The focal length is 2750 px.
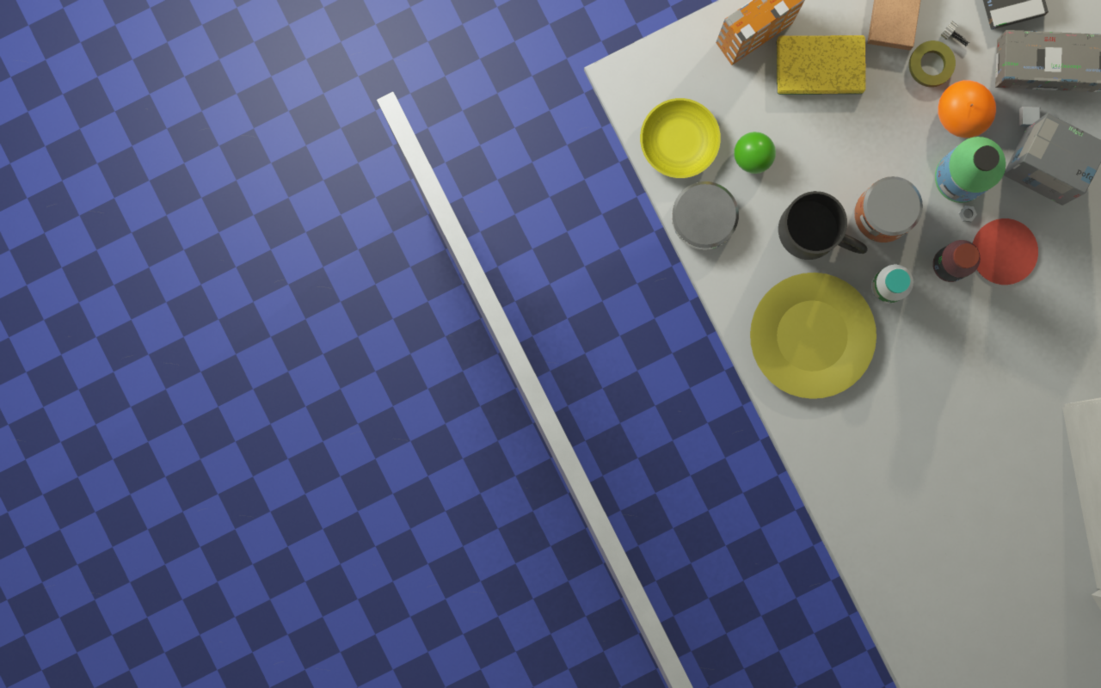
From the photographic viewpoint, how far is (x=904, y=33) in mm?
3499

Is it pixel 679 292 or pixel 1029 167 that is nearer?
pixel 1029 167

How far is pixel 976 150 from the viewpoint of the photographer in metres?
3.31

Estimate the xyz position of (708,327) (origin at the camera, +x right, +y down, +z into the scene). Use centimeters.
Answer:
(23.9, -2.5, 416.2)

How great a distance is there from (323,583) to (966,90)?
1294mm

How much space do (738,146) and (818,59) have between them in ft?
0.51

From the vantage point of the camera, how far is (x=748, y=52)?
3506 mm

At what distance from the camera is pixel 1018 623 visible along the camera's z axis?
349.5 centimetres

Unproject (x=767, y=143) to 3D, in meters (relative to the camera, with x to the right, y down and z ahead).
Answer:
(0.275, -0.254, 3.478)

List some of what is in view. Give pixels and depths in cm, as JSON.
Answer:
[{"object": "coaster", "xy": [1005, 251], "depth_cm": 351.4}, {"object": "can", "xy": [704, 215], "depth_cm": 348.5}]

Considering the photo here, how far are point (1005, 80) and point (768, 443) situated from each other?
0.88 m

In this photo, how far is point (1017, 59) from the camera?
345.5 centimetres

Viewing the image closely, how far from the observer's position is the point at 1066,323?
3.51 m

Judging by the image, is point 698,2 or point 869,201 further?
point 698,2

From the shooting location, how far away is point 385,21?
418.4 centimetres

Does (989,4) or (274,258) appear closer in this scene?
(989,4)

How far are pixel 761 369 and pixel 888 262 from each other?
215 millimetres

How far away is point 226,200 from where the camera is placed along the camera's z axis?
4.17m
